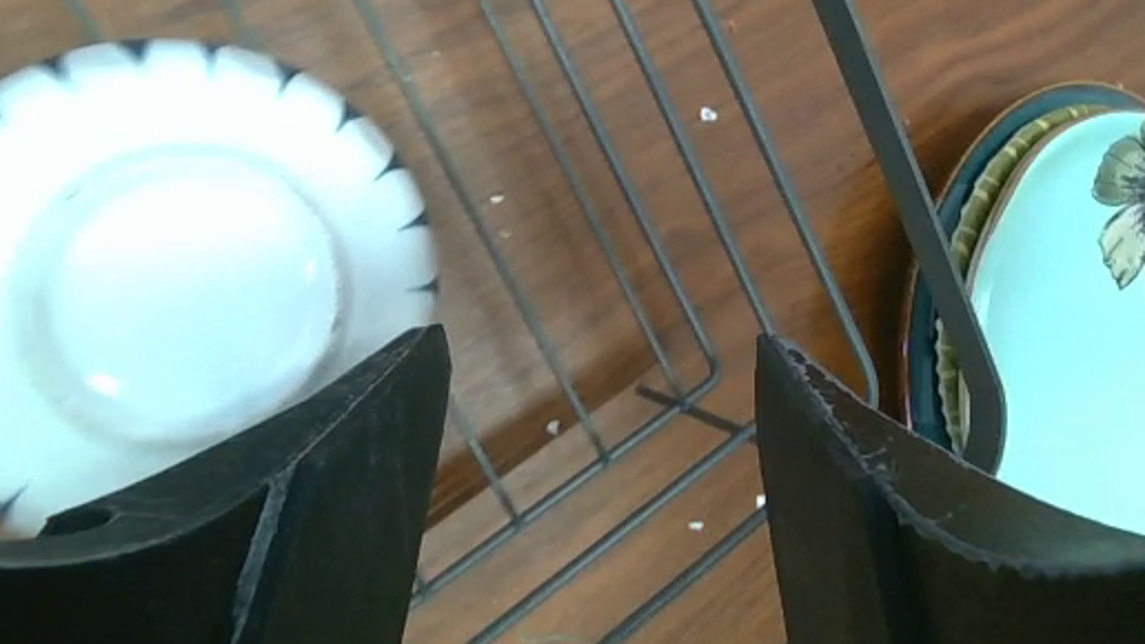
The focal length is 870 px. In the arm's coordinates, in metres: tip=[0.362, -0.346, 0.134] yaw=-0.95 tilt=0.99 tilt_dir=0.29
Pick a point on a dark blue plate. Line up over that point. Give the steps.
Dark blue plate: at (921, 376)
Where the gripper would land: (435, 311)
Offset right in the picture ≈ 0.160 m
Offset up in the picture ≈ -0.025 m
Picture right, in the arm's axes = (cos(yaw), sin(yaw)) = (cos(-0.95), sin(-0.95)) = (0.582, -0.813)
Picture up, in the arm's axes = (-sin(yaw), cos(yaw)) = (0.813, 0.582)
Move = offset right × picture right + offset up × picture up = 0.160 × (0.582, -0.813) + (-0.025) × (0.813, 0.582) = (0.073, -0.145) m
Goal = tip + move = (0.362, -0.346) + (0.073, -0.145) = (0.435, -0.491) m
Length of the move = √(0.073² + (-0.145)²) = 0.162 m
Already lined up (within 0.02 m)? 0.162 ≥ 0.02, so no
